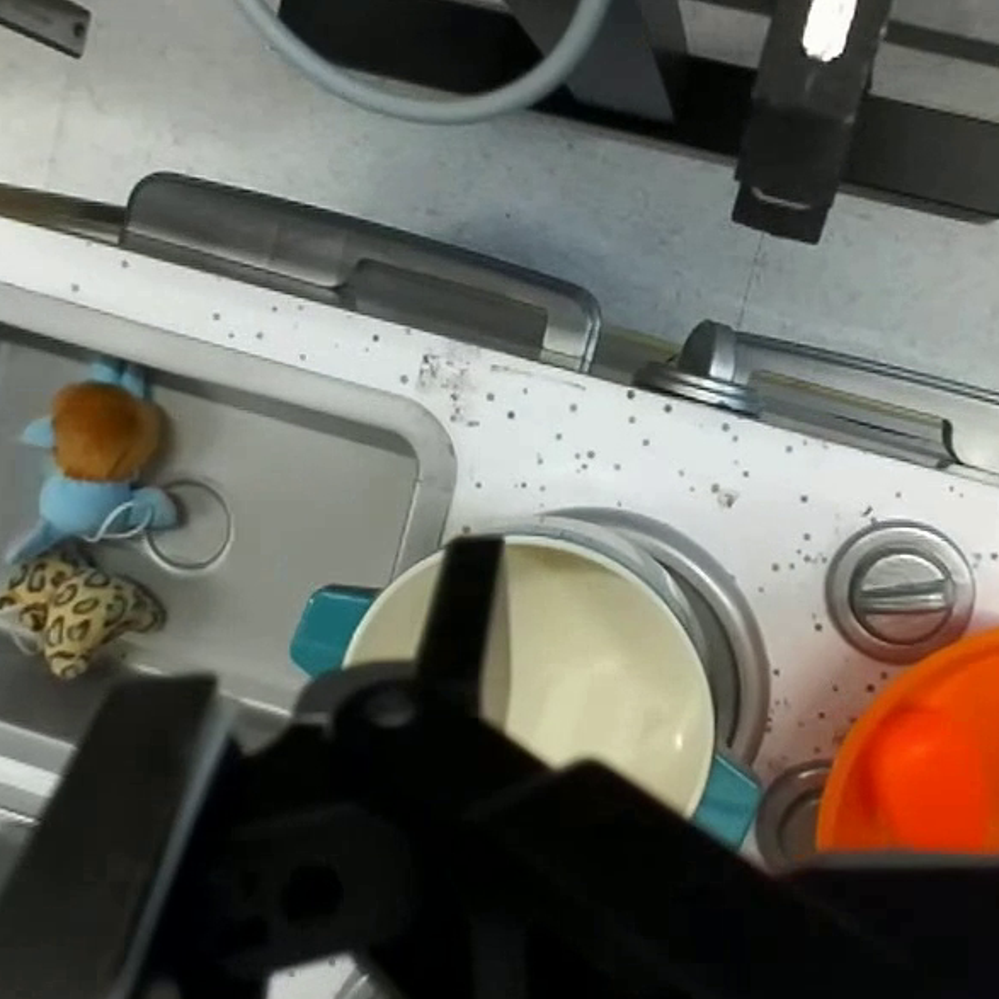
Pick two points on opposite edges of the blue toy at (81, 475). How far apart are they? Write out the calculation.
Physical size ~ 6.6 cm
Endpoints: (62, 390), (96, 539)
Size in pixels = sqrt((96 - 62)**2 + (539 - 390)**2) = 153 px
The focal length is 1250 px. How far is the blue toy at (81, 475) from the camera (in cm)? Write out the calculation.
Distance = focal length * physical size / size in pixels = 1250 * 6.6 / 153 = 53.9 cm
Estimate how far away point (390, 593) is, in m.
0.414
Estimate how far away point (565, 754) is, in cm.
46.9
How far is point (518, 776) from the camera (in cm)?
10.0
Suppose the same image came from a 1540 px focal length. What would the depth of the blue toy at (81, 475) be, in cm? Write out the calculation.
Distance = focal length * physical size / size in pixels = 1540 * 6.6 / 153 = 66.4 cm
